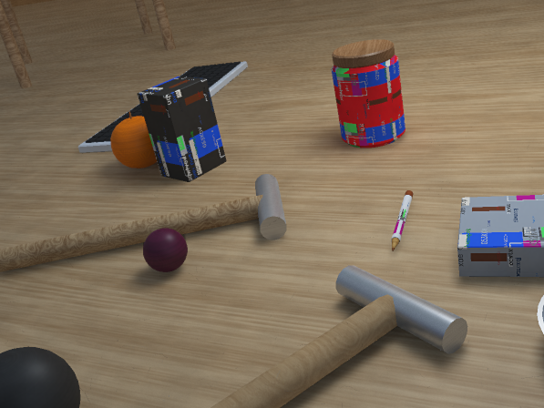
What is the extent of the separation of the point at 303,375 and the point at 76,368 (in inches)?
7.82

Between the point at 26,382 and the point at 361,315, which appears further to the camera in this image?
the point at 361,315

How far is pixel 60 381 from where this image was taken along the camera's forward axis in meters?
0.406

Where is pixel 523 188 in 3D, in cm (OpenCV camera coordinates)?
(25.2, -1.6, 62.2)

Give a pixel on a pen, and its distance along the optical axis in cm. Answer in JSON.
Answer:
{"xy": [401, 219], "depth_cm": 59.6}

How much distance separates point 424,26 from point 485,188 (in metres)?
0.798

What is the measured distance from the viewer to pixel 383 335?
455 millimetres

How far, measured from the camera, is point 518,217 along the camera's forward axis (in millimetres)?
519

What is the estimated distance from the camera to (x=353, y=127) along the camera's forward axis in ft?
2.571

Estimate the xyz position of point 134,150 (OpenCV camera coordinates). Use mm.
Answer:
(-187, -72, 847)

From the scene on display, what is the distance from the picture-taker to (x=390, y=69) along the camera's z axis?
0.751m

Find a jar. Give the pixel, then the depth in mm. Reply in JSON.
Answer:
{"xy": [368, 93], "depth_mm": 754}

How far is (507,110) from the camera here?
0.816 m

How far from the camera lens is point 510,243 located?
487 millimetres

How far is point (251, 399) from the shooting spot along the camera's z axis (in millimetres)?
397

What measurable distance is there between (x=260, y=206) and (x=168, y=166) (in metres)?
0.219

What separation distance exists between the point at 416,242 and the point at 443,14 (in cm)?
100.0

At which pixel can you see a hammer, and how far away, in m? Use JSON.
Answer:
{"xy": [339, 347], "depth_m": 0.429}

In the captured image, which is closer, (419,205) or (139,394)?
(139,394)

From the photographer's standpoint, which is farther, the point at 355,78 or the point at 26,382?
the point at 355,78

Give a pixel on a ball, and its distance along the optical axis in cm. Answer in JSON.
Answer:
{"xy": [165, 249], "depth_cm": 58.5}
